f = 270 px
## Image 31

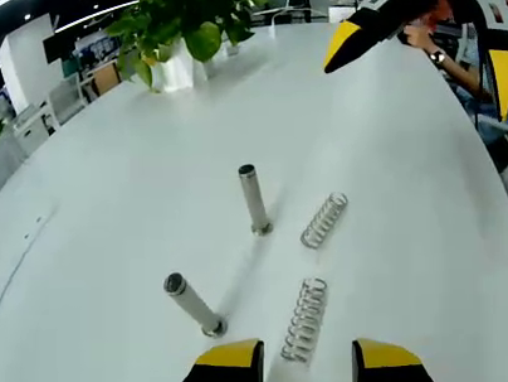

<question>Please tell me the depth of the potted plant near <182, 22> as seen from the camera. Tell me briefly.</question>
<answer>Approximately 438 mm.</answer>
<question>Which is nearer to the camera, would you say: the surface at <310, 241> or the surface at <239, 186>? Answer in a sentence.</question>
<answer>It's the surface at <310, 241>.</answer>
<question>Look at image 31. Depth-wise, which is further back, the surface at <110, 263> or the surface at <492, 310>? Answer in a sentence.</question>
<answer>I think the surface at <110, 263>.</answer>
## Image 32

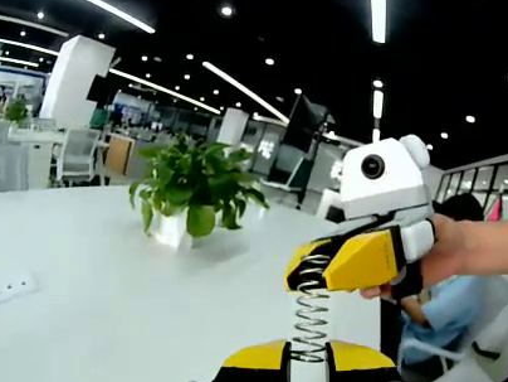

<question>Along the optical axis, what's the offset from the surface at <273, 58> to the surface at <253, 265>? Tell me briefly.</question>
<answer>Approximately -3649 mm.</answer>
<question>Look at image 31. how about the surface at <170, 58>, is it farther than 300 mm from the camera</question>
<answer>Yes</answer>
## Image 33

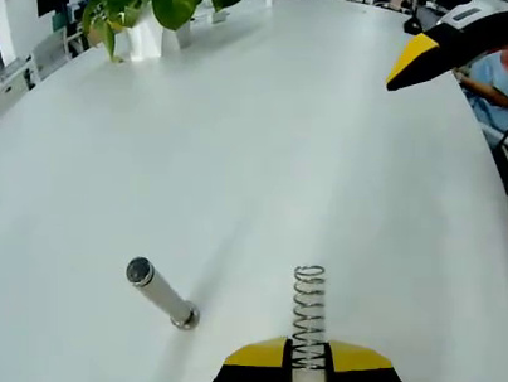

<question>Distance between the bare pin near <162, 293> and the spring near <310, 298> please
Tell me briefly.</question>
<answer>Straight line: 79 mm.</answer>
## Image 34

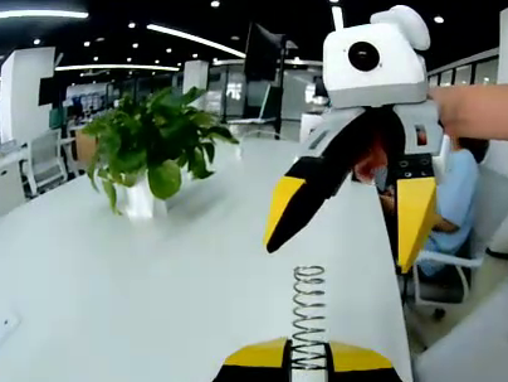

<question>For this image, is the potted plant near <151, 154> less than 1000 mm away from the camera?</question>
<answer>Yes</answer>
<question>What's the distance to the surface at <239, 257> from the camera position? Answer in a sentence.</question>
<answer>The surface at <239, 257> sits about 469 mm away.</answer>
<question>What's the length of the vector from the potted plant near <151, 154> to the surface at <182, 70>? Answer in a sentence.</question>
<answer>That's roughly 6539 mm.</answer>
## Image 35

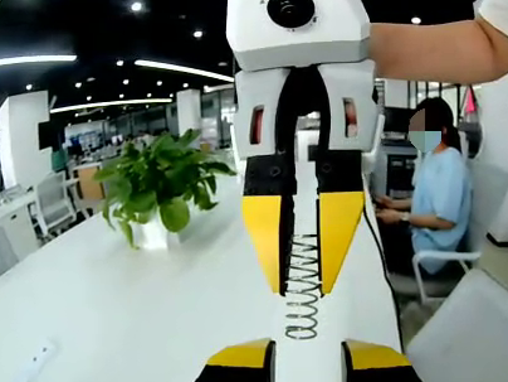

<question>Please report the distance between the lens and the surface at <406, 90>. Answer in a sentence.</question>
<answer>It's 5202 mm away.</answer>
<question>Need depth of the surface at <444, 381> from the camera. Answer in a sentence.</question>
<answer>The surface at <444, 381> sits about 188 mm away.</answer>
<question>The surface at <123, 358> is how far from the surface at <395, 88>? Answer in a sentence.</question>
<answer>It's about 6581 mm.</answer>
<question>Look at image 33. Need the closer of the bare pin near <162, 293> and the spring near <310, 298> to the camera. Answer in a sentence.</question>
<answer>The bare pin sits closer.</answer>
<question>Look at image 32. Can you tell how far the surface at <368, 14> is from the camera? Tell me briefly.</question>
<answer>About 2397 mm.</answer>
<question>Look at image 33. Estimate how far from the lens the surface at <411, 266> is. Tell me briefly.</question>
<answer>Estimated at 141 mm.</answer>
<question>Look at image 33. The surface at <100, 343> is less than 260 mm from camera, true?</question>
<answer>Yes</answer>
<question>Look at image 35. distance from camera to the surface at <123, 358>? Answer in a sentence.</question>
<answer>It's 321 mm away.</answer>
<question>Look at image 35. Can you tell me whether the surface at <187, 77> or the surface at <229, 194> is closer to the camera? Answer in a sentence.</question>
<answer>The closer one is the surface at <229, 194>.</answer>
